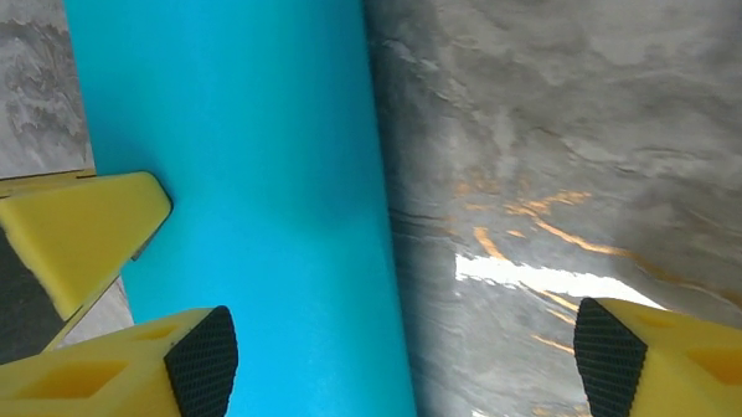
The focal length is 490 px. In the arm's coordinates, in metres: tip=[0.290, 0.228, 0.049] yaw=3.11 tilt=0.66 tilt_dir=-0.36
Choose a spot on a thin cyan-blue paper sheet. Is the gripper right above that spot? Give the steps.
Thin cyan-blue paper sheet: at (214, 5)
Going straight down, the gripper lands at: (487, 254)
Offset right in the picture: about -0.062 m
Offset up in the picture: about 0.062 m
Picture right, in the arm's axes = (cos(yaw), sin(yaw)) = (cos(3.11), sin(3.11)) = (-1.000, 0.032)
Picture up, in the arm's axes = (-sin(yaw), cos(yaw)) = (-0.032, -1.000)
Move = offset right * picture right + offset up * picture up = -0.062 * (-1.000, 0.032) + 0.062 * (-0.032, -1.000) = (0.060, -0.064) m
Target = tip + move = (0.290, 0.228) + (0.060, -0.064) = (0.350, 0.164) m
Length of the move = sqrt(0.060^2 + (-0.064)^2) = 0.088 m
Lined up (within 0.02 m)? 0.088 >= 0.02, so no
